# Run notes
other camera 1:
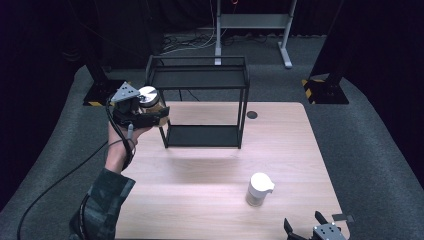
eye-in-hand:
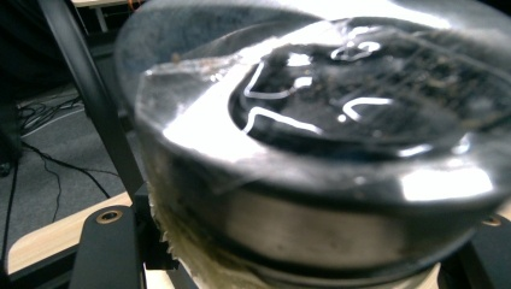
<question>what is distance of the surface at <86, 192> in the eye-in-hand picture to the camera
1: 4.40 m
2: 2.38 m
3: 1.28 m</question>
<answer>3</answer>
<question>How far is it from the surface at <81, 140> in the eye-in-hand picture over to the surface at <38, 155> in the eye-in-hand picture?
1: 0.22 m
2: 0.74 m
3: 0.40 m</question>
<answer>1</answer>
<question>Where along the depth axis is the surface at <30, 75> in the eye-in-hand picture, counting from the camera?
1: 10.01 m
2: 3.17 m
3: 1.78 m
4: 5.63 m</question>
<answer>3</answer>
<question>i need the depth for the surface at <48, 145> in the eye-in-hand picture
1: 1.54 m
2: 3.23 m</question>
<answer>1</answer>
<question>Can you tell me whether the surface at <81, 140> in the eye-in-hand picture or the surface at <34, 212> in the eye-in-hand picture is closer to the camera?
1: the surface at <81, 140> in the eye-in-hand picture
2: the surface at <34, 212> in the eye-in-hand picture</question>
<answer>2</answer>
